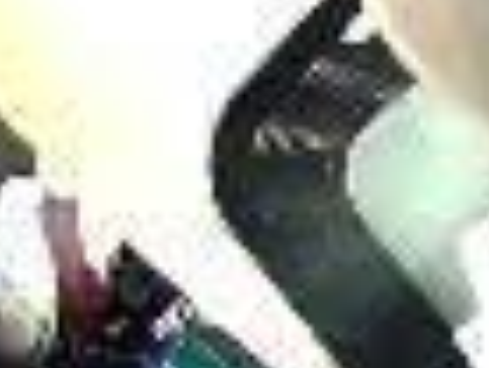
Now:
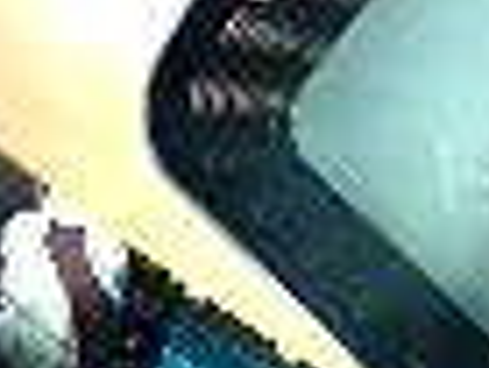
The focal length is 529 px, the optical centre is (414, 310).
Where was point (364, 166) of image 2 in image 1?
[414, 224]
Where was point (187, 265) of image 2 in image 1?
[204, 287]
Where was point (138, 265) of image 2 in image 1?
[129, 254]
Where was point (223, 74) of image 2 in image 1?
[292, 115]
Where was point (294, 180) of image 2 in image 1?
[342, 232]
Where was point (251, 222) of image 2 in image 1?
[306, 284]
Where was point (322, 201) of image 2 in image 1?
[368, 256]
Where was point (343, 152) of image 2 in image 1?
[394, 205]
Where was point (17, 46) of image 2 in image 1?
[49, 22]
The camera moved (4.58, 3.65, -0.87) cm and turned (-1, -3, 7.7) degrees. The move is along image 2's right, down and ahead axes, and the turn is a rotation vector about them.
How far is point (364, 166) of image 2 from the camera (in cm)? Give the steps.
In image 1: (414, 224)
Lens distortion: small
Without the rotation = (414, 224) rotated by (1, 3, -7.7) degrees = (429, 213)
Parallax in x = 429 − 364 = 65 px
Pixels from centre = 429 − 414 = 15 px
Depth = (focal length × move right − pixels from centre × move ahead) / parallax = (529 × 4.58 − 15 × (-0.87)) / 65 = (2422.82 − (-13.05)) / 65 = 2435.87 / 65 = 37.5 cm
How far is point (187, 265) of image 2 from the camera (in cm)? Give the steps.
In image 1: (204, 287)
Lens distortion: too large to triangulate
Estimated depth ≈ 44.0 cm
